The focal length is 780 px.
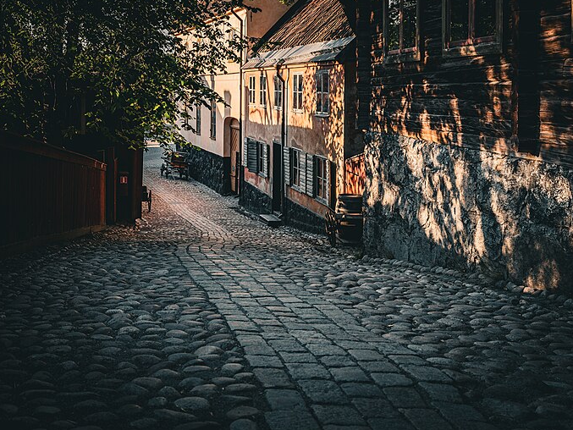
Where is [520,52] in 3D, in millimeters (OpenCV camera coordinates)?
(2423, -1682, 8064)

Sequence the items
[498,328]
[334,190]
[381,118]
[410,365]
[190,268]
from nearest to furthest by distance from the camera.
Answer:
[410,365]
[498,328]
[190,268]
[381,118]
[334,190]

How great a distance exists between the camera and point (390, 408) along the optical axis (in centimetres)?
425

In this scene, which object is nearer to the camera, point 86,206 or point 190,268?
point 190,268

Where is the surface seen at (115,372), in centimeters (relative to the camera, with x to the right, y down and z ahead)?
(-107, 99, 490)

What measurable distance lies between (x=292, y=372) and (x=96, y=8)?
1074cm

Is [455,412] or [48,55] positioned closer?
[455,412]

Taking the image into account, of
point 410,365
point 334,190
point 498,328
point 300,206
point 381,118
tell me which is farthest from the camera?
point 300,206

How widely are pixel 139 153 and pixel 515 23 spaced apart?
50.4ft

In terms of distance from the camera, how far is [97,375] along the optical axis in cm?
482

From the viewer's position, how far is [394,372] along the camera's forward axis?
492 centimetres

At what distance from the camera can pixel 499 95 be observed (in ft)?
29.2

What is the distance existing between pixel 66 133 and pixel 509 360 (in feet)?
38.3

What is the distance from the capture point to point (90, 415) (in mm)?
4108

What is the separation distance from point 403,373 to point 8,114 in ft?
40.2

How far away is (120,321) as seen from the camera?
636cm

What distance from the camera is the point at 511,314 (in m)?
7.12

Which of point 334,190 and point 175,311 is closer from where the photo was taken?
point 175,311

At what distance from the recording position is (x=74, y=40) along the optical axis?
46.4ft

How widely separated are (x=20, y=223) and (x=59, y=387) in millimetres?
5849

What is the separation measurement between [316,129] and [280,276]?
12.7 meters

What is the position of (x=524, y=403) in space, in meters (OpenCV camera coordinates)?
(1.37, 1.09, 4.48)

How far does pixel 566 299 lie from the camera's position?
7.37 meters
